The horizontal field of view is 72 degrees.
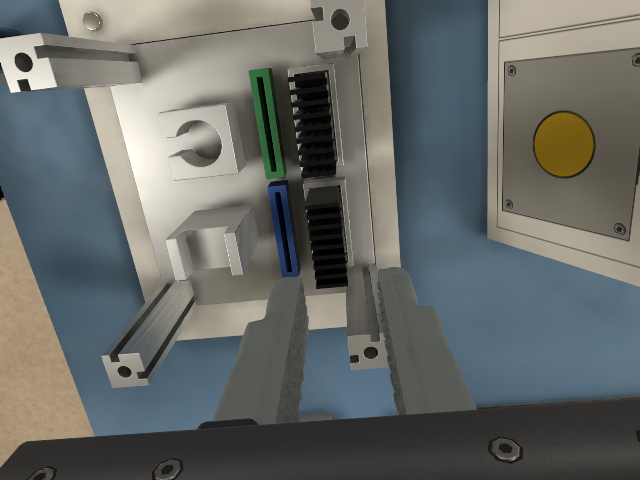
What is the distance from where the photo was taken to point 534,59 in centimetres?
20.9

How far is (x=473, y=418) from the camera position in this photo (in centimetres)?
7.0

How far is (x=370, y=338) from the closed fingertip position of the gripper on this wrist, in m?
0.04

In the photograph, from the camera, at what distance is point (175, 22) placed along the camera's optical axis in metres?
0.22

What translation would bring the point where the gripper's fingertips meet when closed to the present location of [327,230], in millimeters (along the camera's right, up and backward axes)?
(-4, 25, -58)

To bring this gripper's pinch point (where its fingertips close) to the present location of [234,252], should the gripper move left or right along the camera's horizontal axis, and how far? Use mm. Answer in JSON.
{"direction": "left", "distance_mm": 49}

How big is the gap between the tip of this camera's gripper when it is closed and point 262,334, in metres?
0.04

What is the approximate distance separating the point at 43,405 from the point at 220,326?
1497 millimetres

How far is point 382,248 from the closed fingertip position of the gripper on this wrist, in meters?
0.10

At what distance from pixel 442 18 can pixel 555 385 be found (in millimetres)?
251

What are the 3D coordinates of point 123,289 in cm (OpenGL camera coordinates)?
(-13.0, -3.3, -29.5)

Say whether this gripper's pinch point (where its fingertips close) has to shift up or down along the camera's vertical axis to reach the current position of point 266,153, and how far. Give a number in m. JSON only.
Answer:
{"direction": "up", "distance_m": 0.065}

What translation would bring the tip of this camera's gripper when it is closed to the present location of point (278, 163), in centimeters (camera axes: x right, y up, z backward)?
(-3.0, 6.0, -6.9)

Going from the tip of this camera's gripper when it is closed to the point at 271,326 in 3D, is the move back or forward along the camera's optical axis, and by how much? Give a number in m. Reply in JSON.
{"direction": "back", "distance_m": 0.035}

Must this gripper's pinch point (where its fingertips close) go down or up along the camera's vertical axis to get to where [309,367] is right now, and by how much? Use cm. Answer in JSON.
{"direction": "down", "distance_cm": 6.9}

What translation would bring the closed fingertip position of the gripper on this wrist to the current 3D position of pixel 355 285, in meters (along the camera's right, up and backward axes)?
(0.011, -0.004, -0.075)

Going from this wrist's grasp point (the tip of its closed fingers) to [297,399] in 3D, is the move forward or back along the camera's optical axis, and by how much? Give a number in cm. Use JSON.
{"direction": "back", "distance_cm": 4.2}

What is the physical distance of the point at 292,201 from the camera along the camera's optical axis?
25.0 centimetres

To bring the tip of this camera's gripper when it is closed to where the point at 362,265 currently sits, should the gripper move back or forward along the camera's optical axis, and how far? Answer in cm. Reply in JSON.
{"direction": "forward", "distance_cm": 10.0}

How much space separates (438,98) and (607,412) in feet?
0.68
